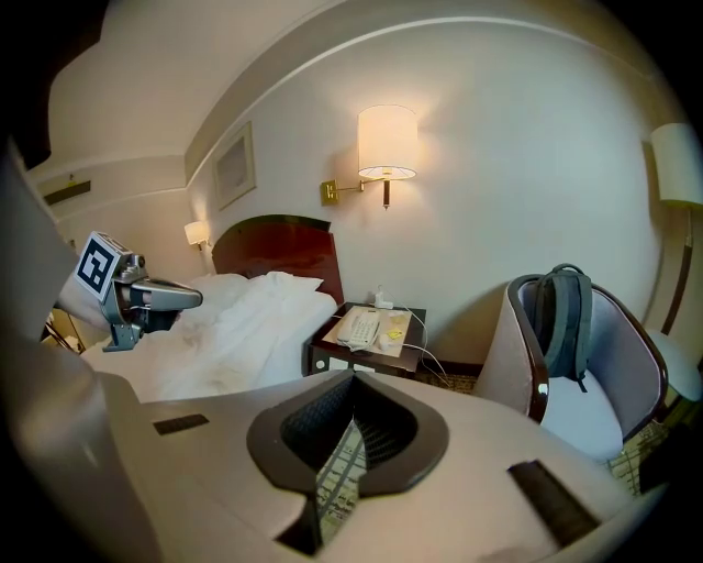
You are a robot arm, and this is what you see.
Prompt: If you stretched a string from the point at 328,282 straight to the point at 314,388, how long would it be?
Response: 104.8 cm

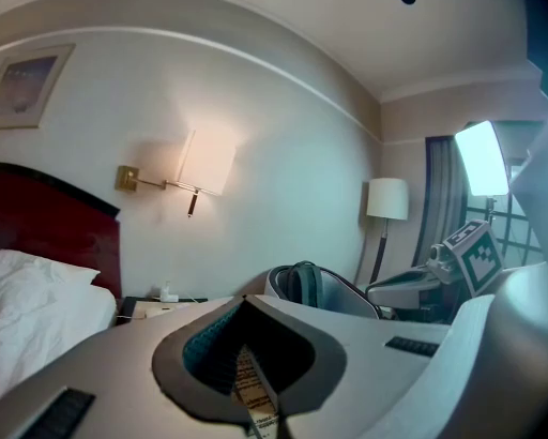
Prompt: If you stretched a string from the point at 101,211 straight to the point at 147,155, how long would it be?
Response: 39.8 cm

